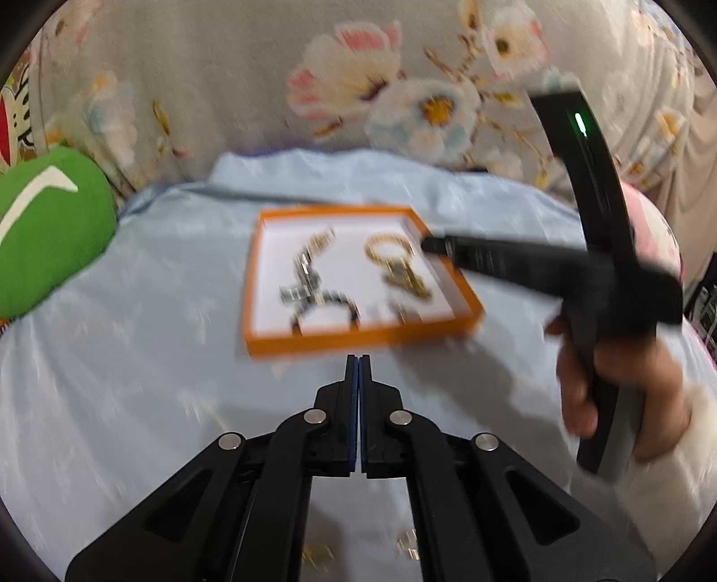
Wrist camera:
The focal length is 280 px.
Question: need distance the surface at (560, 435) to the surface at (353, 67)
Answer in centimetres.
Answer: roughly 52.6 centimetres

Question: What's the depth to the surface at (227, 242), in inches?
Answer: Its depth is about 12.7 inches.

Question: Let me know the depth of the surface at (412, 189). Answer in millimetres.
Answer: 415 millimetres from the camera.

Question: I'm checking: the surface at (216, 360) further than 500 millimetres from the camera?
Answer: No.

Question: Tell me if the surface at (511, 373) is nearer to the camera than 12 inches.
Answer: Yes.

